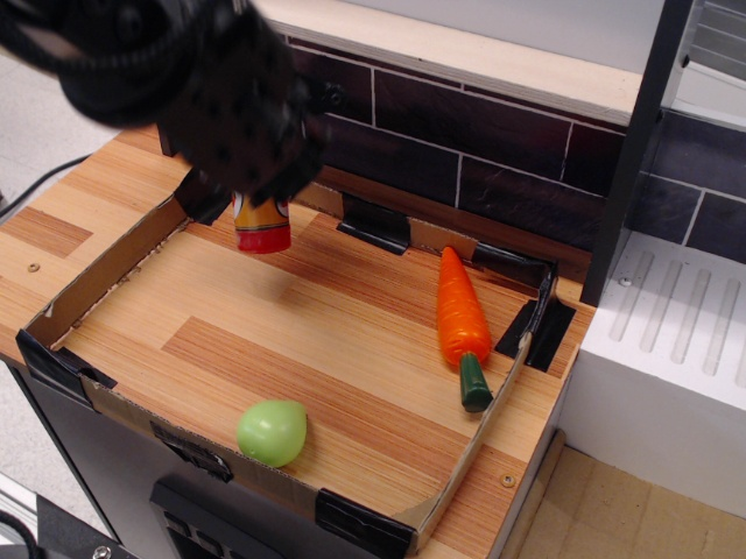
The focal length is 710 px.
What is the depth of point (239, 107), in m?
0.236
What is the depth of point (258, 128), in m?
0.247
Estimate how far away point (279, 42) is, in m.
0.217
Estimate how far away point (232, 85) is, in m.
0.220
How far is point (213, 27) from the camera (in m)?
0.204
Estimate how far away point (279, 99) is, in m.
0.241
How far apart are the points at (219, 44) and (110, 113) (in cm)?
3.8
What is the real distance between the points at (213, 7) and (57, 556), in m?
0.196
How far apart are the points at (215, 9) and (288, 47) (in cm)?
3.0
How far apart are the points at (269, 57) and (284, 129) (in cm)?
4.6
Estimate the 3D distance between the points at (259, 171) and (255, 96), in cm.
4.0
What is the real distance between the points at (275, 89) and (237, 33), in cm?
3.0
